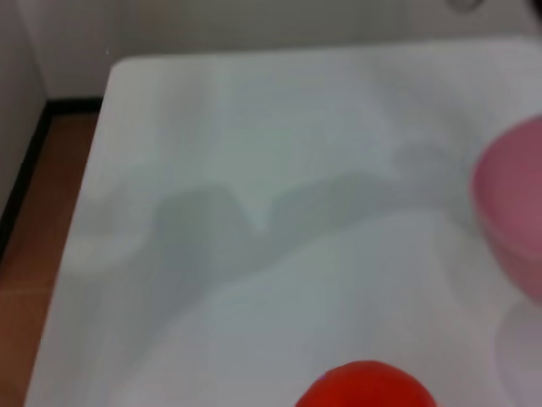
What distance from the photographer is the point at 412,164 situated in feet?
1.67

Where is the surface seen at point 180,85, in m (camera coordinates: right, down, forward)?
(-0.114, -0.142, 0.613)

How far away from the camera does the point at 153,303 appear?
39.6 centimetres

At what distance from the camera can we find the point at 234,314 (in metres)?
0.39

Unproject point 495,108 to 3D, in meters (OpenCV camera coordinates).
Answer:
(0.241, -0.106, 0.570)

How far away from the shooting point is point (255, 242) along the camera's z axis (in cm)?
43.9

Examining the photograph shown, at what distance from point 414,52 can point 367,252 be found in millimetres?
341

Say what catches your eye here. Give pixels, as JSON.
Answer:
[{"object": "bowl", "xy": [512, 213]}, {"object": "brown floor", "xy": [34, 213]}]

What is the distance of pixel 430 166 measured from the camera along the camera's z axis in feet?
1.66

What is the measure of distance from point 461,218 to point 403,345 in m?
0.14

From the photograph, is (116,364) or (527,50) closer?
(116,364)

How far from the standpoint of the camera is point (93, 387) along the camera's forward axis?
0.35 metres

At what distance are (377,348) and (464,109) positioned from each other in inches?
12.54

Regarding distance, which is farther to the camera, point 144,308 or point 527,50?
point 527,50

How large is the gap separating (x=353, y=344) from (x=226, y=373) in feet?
0.30

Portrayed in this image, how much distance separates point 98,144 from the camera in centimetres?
53.5

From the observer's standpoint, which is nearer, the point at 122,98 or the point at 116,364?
the point at 116,364

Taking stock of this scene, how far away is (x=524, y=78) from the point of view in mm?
611
